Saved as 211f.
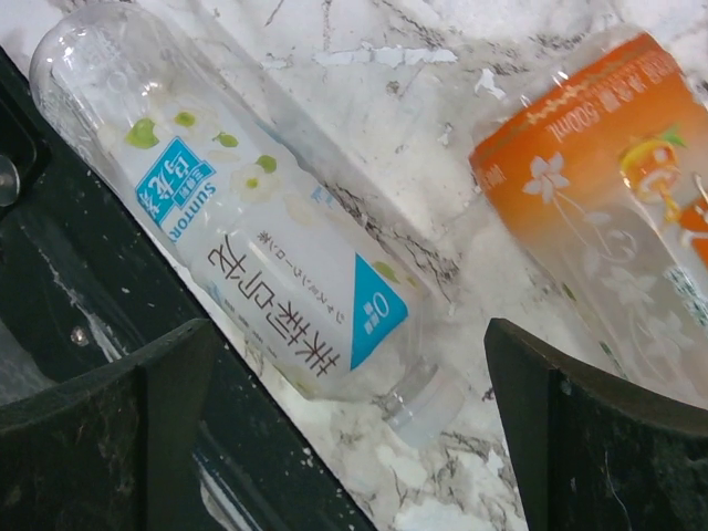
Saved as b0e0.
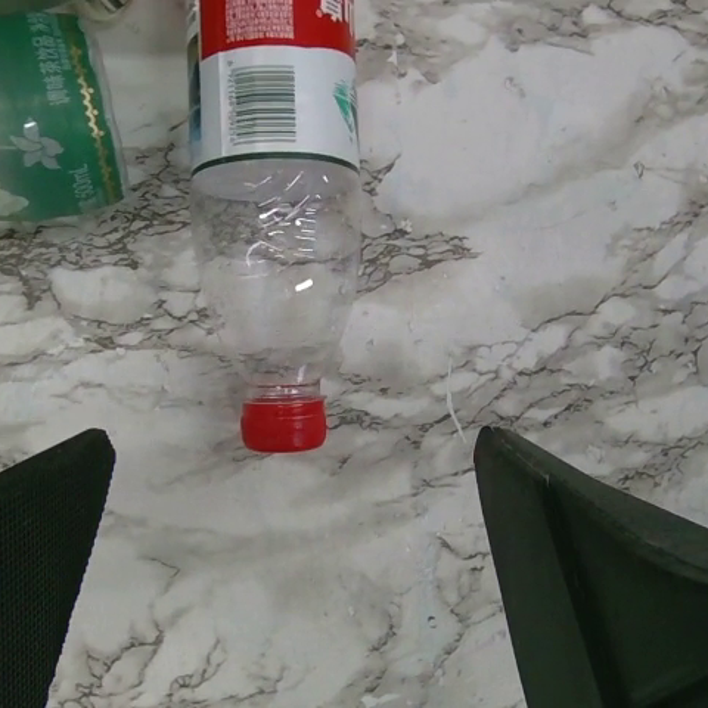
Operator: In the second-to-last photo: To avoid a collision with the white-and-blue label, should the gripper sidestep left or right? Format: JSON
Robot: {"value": "right"}
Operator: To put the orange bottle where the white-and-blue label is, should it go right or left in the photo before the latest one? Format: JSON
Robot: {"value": "left"}
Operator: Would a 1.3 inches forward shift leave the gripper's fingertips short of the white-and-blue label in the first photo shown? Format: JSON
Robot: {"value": false}
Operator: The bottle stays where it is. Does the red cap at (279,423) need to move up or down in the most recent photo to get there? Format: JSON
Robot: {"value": "up"}
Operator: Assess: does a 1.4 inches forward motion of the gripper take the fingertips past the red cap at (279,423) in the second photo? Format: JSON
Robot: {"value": false}
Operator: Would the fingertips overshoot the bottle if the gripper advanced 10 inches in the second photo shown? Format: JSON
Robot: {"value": true}
